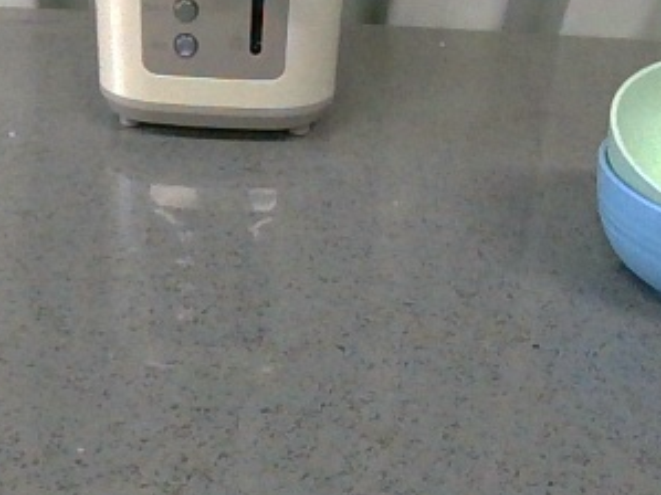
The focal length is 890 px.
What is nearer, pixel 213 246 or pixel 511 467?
pixel 511 467

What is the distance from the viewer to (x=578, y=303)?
41.8 centimetres

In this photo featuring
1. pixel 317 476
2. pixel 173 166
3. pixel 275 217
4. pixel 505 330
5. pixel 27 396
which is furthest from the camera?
pixel 173 166

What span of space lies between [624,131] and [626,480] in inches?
7.15

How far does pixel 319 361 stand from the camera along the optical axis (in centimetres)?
36.3

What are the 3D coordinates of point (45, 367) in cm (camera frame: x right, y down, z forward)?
(-11.4, 4.8, 34.3)

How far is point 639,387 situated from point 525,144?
0.257 metres

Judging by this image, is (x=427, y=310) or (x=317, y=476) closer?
(x=317, y=476)

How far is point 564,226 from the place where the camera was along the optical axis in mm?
489

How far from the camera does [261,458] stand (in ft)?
1.013

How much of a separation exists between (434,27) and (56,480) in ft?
2.028

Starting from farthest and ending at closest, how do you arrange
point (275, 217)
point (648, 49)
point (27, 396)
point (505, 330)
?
point (648, 49) > point (275, 217) > point (505, 330) > point (27, 396)

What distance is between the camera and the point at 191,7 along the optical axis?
0.501 metres

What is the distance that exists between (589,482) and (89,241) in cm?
25.9

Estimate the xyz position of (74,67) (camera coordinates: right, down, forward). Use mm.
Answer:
(-197, -138, 667)

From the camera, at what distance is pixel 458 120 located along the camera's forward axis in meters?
0.622

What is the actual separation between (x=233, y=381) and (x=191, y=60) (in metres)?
0.239

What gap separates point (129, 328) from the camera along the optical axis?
0.373 meters

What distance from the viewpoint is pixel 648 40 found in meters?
0.829

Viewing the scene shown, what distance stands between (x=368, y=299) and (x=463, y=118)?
25.7 centimetres

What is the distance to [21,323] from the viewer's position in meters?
0.370

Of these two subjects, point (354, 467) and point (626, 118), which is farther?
point (626, 118)

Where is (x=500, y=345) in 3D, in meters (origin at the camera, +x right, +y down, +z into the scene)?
(0.072, 0.042, 0.384)
